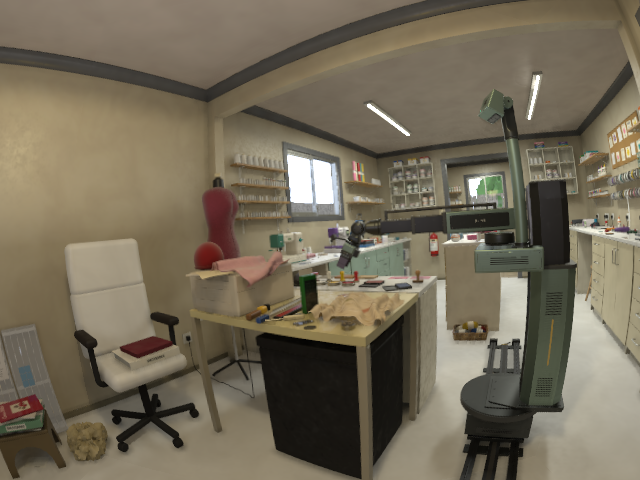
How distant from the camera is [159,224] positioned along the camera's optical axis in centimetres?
221.9

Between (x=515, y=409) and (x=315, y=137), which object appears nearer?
(x=515, y=409)

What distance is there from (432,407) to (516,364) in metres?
0.776

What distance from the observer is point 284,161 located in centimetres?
353.4

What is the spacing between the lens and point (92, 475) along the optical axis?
0.971 m

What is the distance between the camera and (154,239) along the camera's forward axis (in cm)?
217.7

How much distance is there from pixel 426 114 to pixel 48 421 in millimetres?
4573

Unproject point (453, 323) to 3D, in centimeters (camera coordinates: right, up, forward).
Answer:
(130.7, -81.7, 286.2)

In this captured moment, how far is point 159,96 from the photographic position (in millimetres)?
2183

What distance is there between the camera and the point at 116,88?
1850mm

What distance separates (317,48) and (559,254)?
194.1cm

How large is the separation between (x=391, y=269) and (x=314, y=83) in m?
2.994

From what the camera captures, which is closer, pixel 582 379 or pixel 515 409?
pixel 515 409

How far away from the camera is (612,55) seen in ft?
5.151

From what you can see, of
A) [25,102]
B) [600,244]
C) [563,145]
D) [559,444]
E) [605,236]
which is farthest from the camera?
[563,145]

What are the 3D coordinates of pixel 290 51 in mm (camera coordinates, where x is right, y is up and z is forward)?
(-215, 1371, 2035)

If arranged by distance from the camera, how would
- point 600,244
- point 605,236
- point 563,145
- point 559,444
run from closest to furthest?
point 559,444 < point 605,236 < point 600,244 < point 563,145

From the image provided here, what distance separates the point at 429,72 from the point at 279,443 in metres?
2.985

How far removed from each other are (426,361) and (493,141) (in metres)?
4.526

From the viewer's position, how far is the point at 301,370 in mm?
1219

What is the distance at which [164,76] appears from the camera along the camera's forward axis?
83.08 inches

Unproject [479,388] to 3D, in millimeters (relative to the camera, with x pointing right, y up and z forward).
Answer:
(803, -747, 1346)
